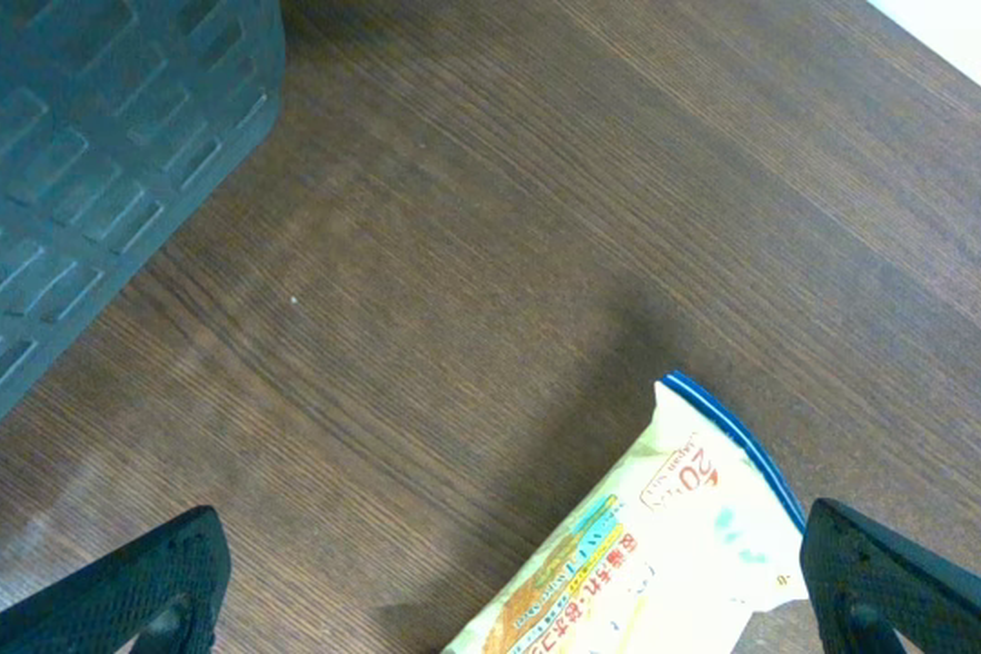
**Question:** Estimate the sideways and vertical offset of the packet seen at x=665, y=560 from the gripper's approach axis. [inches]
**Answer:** 2.6 to the right and 5.4 down

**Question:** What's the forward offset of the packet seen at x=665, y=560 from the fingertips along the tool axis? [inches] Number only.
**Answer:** 4.7

